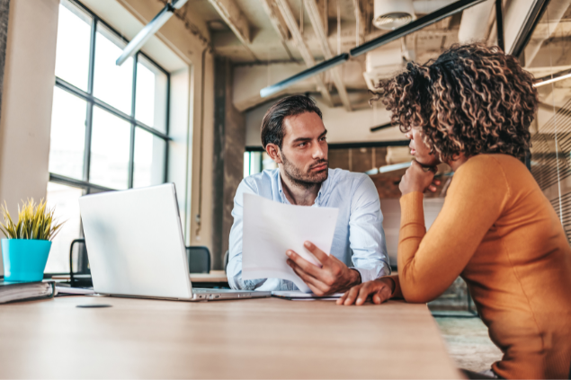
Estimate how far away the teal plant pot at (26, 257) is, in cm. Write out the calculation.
Edge pixels: (1, 243), (51, 243)
True size ≈ 15.5 cm
Size in pixels = 51 - 1 = 50 px
Focal length ≈ 440 px
Distance = focal length * true size / size in pixels = 440 * 15.5 / 50 = 136.4 cm
